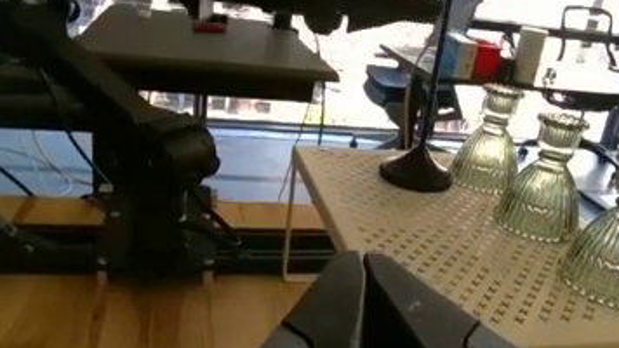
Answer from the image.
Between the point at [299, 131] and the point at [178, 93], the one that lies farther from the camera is the point at [299, 131].
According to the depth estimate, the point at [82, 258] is 0.580 metres from the camera.
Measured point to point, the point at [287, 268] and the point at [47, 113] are 0.526 metres apart.
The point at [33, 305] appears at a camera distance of 0.527 metres.
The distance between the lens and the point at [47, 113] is 0.907 metres.
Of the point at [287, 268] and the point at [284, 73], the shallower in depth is the point at [287, 268].
